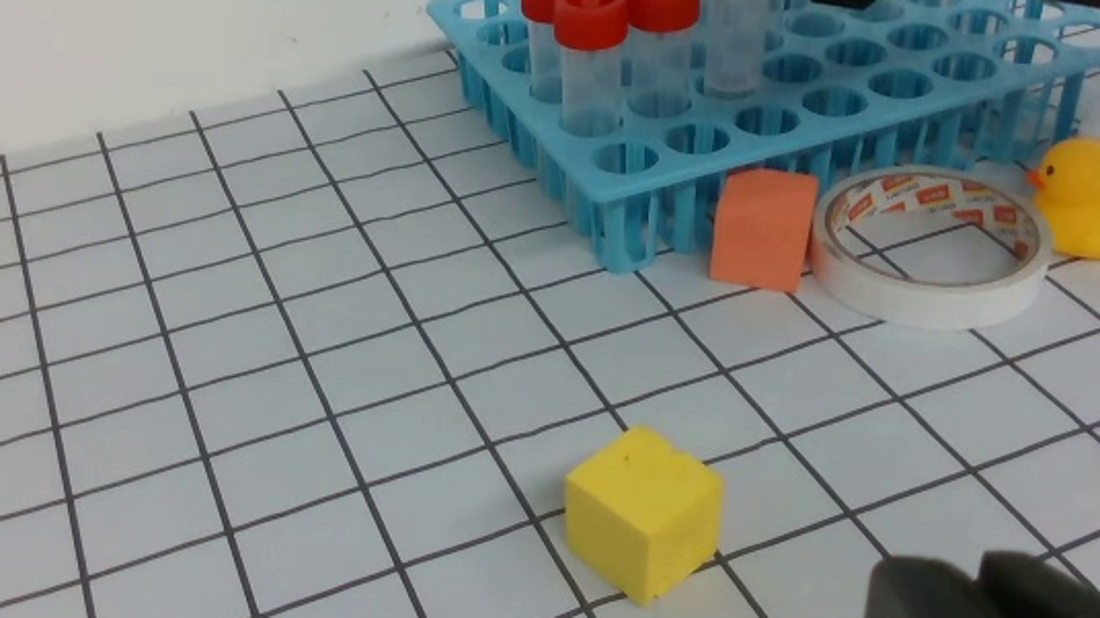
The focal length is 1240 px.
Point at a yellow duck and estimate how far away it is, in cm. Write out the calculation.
Position in the image: (1082, 196)
Edges: (1083, 138), (1083, 257)
Size in pixels = 257 − 138 = 119 px
Actual size ≈ 4.8 cm
Depth = focal length × actual size ÷ size in pixels = 1240 × 4.8 ÷ 119 = 50.0 cm
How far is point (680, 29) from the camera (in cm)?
50.3
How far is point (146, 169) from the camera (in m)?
0.620
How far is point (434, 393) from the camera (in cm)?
47.4
